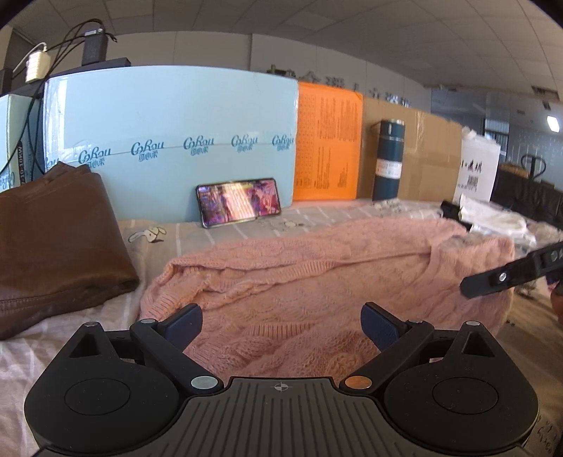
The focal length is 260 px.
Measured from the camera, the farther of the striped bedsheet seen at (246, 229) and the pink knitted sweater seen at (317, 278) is the striped bedsheet.
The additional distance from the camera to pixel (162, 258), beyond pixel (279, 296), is 5.4 cm.
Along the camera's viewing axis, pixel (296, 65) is 357.7 cm out.
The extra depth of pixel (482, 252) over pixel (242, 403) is 28.3 cm.
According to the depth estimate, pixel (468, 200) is 60.0 cm from the camera.
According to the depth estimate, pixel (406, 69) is 392.8 cm from the camera.
